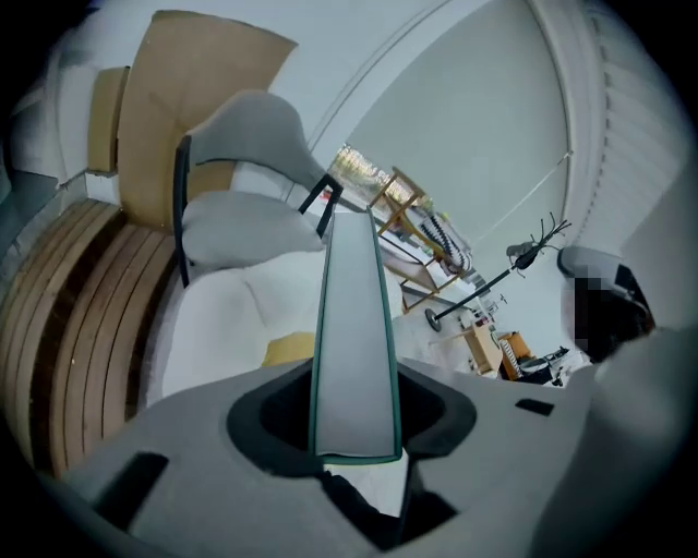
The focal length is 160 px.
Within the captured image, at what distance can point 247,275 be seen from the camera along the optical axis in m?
0.377

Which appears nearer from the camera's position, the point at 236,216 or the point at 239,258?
the point at 239,258

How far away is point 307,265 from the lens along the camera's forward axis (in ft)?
1.601

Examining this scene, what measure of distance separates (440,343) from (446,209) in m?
1.425

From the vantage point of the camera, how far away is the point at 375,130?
704mm

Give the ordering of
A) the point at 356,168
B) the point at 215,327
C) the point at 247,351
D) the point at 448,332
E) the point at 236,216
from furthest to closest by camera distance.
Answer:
the point at 448,332 → the point at 356,168 → the point at 236,216 → the point at 247,351 → the point at 215,327

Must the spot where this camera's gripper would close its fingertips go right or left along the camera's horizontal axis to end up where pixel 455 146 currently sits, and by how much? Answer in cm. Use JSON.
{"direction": "right", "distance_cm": 68.2}

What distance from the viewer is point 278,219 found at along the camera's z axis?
22.03 inches

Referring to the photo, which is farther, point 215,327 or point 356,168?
point 356,168

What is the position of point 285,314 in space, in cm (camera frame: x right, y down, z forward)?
(-19.9, 11.1, 48.5)

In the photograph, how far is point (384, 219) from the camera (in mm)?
1285

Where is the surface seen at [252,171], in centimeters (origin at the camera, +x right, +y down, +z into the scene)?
(-44.0, -48.8, 60.6)

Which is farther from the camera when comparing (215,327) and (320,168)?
(320,168)

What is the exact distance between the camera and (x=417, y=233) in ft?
2.117

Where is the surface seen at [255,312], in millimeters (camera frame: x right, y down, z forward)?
(-254, 91, 407)

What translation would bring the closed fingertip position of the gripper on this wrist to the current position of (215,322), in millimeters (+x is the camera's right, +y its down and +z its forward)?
(-311, 45, 196)

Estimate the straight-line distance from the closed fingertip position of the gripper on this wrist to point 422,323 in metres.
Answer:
1.855

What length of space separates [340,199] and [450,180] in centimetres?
83.1

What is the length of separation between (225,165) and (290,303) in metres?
0.650

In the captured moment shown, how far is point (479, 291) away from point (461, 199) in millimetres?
936

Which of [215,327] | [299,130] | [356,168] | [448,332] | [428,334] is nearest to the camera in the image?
[215,327]

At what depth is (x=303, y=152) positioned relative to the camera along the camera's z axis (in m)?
0.550

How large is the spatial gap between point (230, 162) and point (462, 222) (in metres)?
1.779

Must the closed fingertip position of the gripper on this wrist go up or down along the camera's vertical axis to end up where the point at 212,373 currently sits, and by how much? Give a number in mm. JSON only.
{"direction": "down", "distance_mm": 161}

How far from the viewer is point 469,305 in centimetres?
270.4

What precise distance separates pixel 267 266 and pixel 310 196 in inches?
15.84

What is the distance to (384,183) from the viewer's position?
1.061 meters
